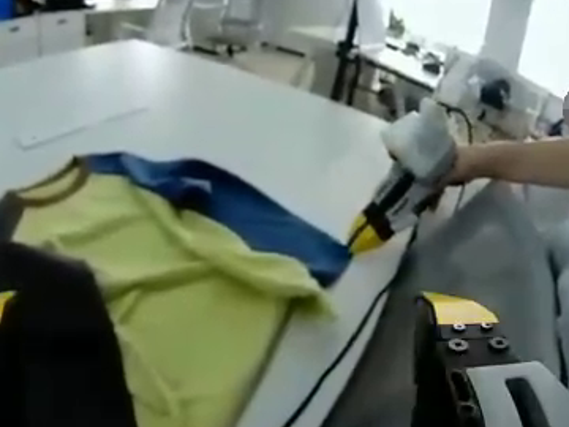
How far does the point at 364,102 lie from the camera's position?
2.580 meters

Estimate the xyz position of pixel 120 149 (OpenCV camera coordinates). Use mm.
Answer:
(-269, -102, 498)

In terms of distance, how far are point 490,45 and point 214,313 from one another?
4.517 m

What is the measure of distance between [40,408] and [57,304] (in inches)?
3.91

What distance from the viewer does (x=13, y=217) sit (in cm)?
31.4

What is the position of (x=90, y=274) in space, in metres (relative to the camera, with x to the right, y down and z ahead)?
(-0.170, 0.062, 0.264)

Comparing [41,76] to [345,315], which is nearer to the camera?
[345,315]

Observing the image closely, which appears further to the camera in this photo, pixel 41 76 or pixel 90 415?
pixel 41 76

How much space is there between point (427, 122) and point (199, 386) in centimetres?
32.8

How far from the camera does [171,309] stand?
0.301 meters

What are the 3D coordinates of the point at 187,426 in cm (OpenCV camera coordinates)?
(-6.3, 16.7, 21.2)

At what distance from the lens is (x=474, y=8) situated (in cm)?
312.6

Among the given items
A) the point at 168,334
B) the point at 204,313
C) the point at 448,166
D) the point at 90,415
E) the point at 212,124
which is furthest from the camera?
the point at 212,124

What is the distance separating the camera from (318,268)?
0.385 m

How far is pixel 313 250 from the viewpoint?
41.3cm

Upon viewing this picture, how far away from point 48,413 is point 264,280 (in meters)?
0.232

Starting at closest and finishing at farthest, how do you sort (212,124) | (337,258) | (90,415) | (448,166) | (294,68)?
(90,415), (448,166), (337,258), (212,124), (294,68)

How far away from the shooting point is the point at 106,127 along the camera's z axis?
544 mm

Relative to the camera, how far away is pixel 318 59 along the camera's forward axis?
2.255 metres

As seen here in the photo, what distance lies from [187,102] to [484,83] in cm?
387.2

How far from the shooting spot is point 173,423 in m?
0.208

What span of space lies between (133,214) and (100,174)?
111 millimetres

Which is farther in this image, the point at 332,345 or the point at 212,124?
the point at 212,124
